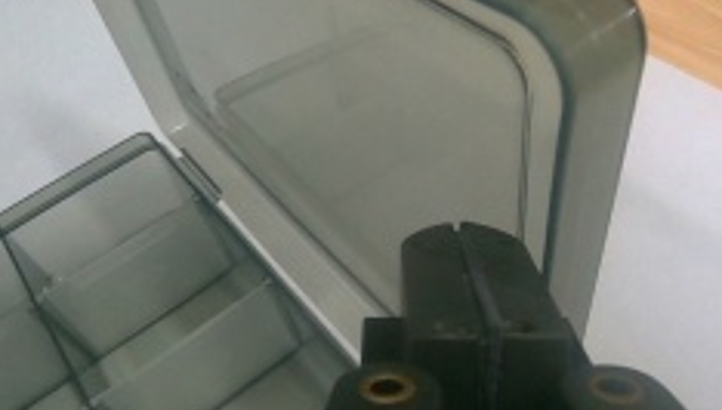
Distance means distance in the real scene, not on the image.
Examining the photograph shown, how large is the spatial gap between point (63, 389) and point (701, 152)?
0.865ft

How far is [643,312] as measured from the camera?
0.225 metres

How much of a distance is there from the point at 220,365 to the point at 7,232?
101 mm

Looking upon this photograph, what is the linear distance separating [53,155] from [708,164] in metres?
0.298

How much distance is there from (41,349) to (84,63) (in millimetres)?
205

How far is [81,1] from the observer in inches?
16.94

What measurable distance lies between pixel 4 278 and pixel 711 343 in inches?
10.13

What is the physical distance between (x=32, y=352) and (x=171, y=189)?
0.267 feet

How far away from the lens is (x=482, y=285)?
0.089 m

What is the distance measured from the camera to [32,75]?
385 mm

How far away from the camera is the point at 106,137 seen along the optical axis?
1.115 ft

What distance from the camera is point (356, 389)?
2.78 inches

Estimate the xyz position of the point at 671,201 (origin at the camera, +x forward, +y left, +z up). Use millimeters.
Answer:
(255, -120, 1)

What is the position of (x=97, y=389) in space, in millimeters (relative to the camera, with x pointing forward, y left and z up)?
(241, 95, -67)

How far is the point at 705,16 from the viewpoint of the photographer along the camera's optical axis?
1.176ft

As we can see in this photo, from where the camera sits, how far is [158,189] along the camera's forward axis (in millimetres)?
279

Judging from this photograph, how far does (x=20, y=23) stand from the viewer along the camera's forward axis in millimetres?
425

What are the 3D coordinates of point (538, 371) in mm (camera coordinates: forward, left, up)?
(77, -21, -20)
